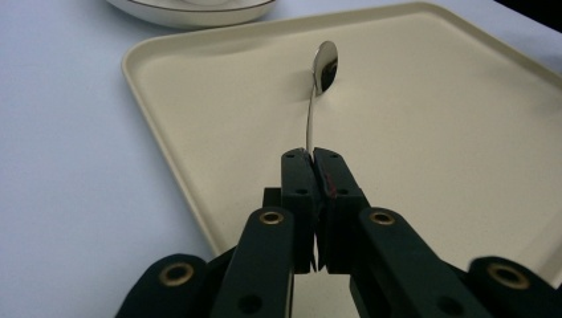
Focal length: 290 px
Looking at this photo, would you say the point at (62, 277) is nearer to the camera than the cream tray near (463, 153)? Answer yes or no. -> Yes
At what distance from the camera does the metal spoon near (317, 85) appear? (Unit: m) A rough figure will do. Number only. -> 0.22
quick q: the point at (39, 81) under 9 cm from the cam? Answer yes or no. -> No
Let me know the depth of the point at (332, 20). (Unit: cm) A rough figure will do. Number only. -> 29
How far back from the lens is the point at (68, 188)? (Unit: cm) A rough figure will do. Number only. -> 14
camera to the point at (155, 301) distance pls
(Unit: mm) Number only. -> 51
